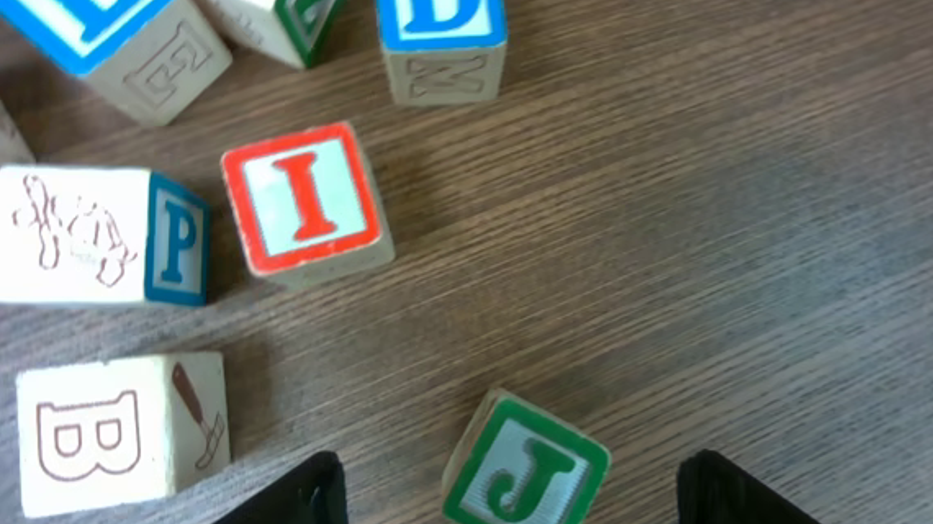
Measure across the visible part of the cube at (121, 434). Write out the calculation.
Real size ≈ 3.0 cm
Endpoints: (113, 360), (130, 501)
Size in the image = sqrt((130 - 113)^2 + (501 - 360)^2) = 142 px
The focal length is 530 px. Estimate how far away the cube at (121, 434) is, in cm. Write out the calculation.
Depth = focal length * real size / size in the image = 530 * 3.0 / 142 = 11.2 cm
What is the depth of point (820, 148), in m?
0.17
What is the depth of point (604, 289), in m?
0.16
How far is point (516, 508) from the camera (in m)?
0.12
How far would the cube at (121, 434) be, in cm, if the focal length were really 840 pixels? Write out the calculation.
Depth = focal length * real size / size in the image = 840 * 3.0 / 142 = 17.7 cm
